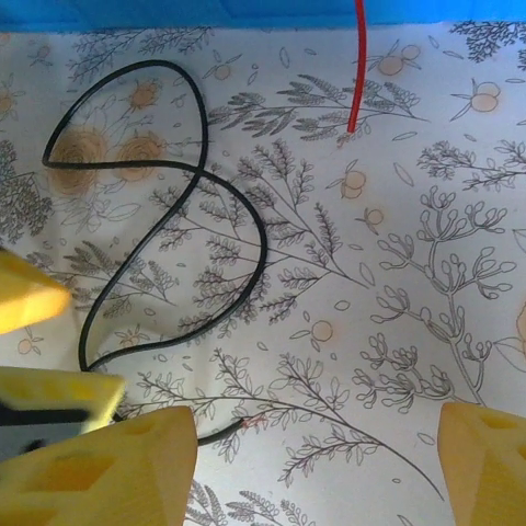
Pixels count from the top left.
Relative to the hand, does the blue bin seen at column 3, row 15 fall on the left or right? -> Left, I think.
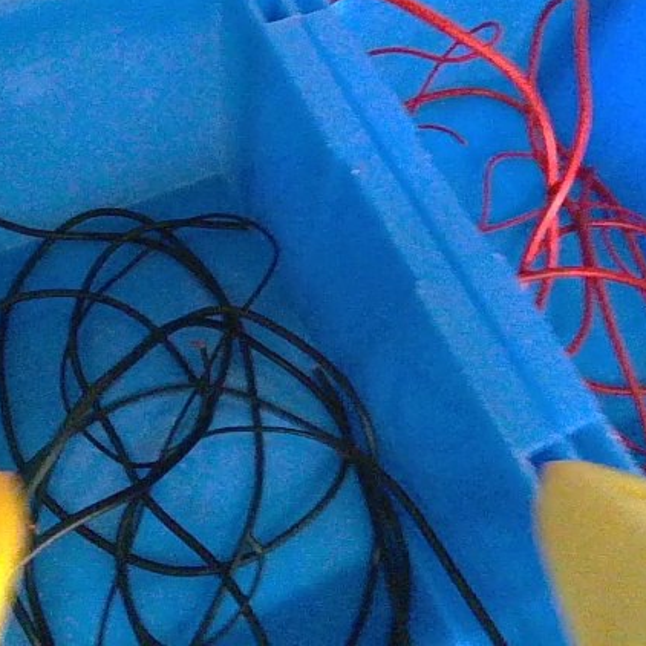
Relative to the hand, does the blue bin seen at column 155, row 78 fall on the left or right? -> Left, I think.
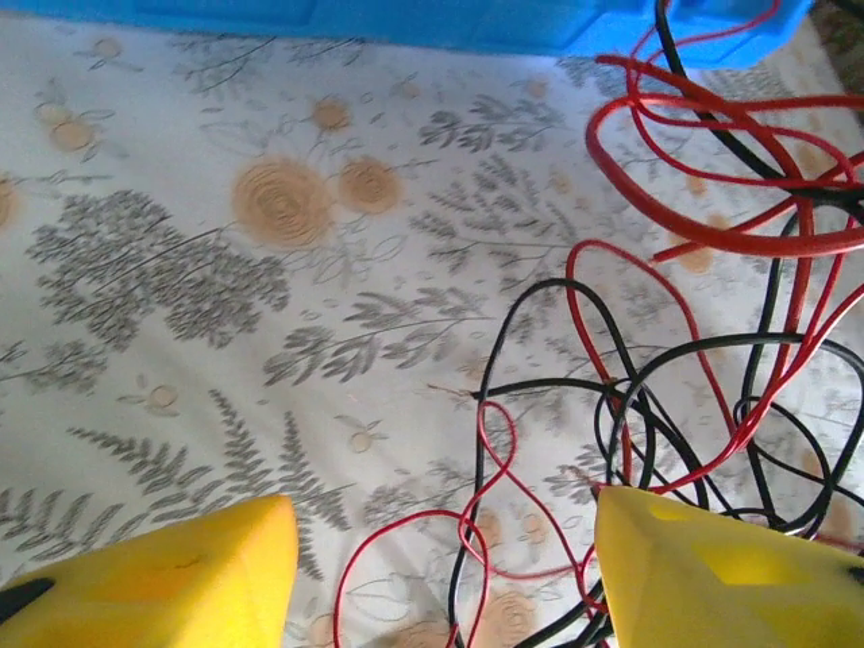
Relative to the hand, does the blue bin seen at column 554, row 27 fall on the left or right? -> Right, I think.
